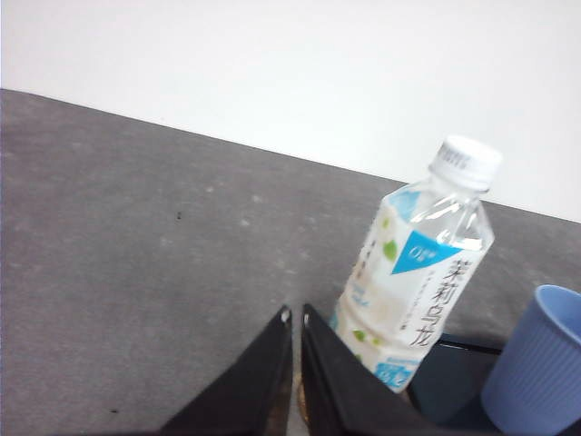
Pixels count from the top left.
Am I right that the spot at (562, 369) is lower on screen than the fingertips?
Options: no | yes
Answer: yes
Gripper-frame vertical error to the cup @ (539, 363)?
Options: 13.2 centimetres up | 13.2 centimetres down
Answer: 13.2 centimetres down
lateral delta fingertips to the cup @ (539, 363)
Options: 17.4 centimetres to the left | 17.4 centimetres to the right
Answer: 17.4 centimetres to the right
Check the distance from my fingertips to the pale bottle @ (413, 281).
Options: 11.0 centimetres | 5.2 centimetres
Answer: 11.0 centimetres
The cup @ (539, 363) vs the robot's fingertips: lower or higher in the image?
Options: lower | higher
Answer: lower
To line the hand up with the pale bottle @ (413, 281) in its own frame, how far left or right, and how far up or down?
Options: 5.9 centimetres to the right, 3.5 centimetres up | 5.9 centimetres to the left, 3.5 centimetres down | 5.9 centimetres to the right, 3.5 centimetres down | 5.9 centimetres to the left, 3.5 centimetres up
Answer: 5.9 centimetres to the right, 3.5 centimetres down
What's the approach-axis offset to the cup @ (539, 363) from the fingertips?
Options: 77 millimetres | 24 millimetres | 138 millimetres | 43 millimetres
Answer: 138 millimetres
